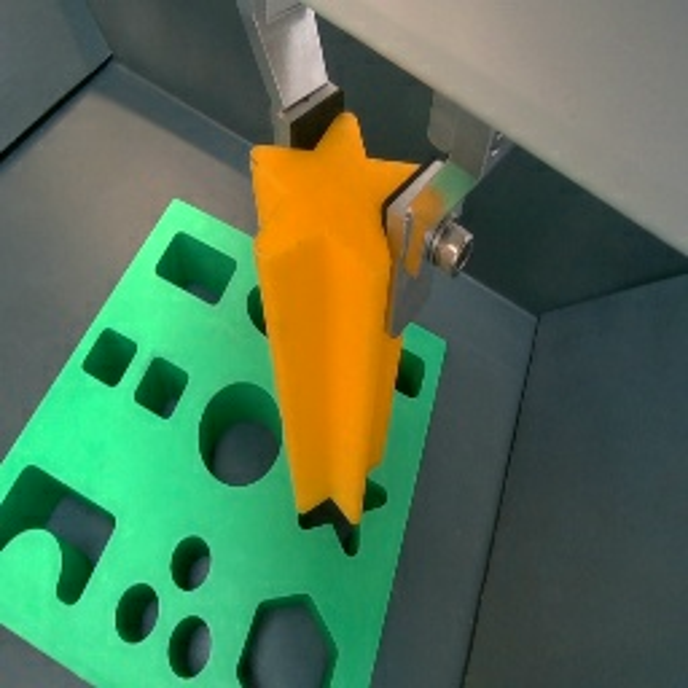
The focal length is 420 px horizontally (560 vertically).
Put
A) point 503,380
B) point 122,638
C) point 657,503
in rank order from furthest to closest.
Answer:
point 503,380
point 657,503
point 122,638

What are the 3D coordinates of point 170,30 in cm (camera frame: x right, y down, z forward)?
(-16.3, -23.2, 41.0)

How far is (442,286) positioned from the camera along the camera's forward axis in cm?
39.4

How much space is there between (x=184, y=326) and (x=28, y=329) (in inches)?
5.61

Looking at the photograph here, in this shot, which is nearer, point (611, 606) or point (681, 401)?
point (611, 606)

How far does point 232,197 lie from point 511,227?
0.846 ft

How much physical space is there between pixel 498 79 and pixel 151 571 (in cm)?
24.2

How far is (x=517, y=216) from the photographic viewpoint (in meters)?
0.356

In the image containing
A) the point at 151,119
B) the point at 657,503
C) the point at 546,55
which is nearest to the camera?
the point at 546,55

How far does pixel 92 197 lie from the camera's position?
38.3 centimetres

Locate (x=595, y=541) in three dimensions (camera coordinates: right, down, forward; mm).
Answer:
(163, 94, 262)

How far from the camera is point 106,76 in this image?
1.466ft

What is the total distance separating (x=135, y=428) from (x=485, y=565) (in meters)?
0.251

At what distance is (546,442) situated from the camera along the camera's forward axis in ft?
1.049

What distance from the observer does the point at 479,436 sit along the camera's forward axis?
1.120ft

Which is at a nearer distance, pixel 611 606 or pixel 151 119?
pixel 611 606

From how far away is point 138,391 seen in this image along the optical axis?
0.271 m

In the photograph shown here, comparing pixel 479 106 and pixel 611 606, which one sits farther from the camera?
pixel 611 606

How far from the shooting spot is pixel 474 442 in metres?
0.339

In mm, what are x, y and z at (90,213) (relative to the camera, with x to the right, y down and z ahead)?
(-223, -89, 376)

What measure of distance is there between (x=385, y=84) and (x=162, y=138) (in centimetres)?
22.8

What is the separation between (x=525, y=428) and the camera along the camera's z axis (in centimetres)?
33.8

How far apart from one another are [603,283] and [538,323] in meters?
0.057
